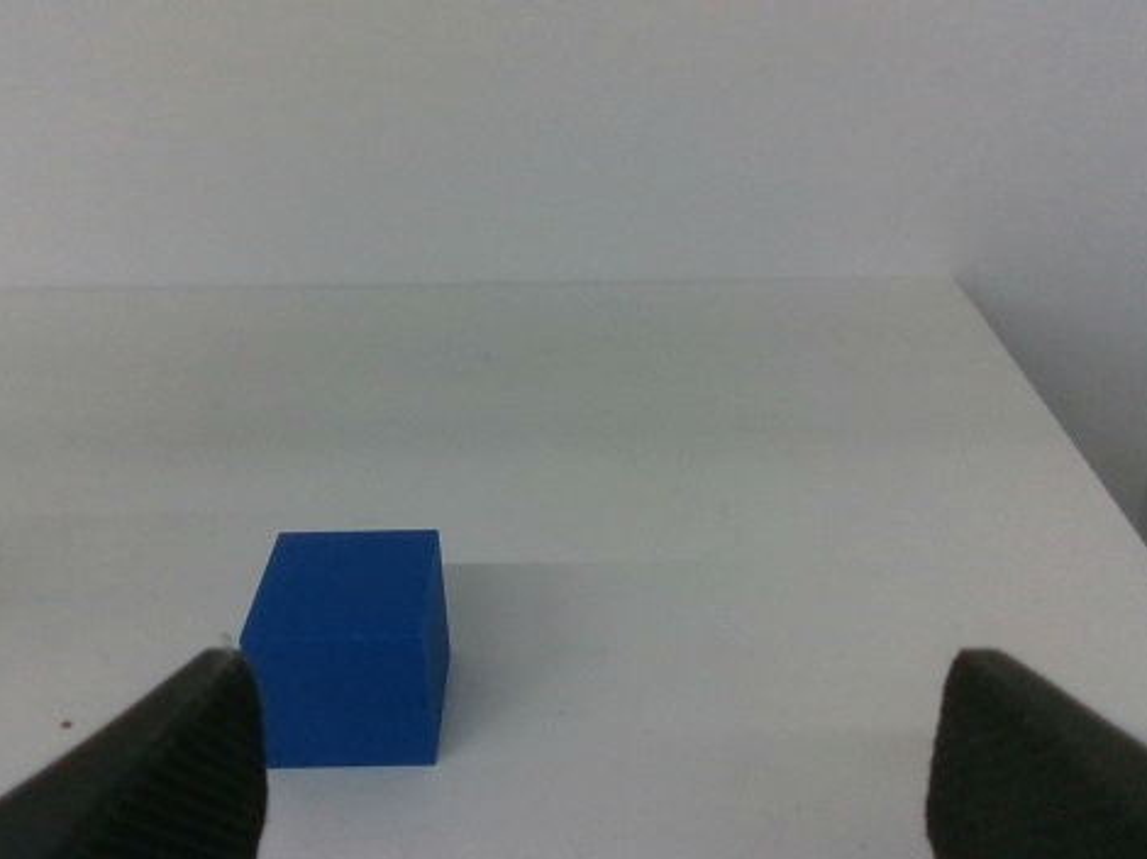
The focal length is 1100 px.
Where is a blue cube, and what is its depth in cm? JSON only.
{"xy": [347, 621], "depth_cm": 29.5}
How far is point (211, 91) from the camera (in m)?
0.58
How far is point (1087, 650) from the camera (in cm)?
35.1
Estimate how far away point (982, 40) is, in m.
0.56
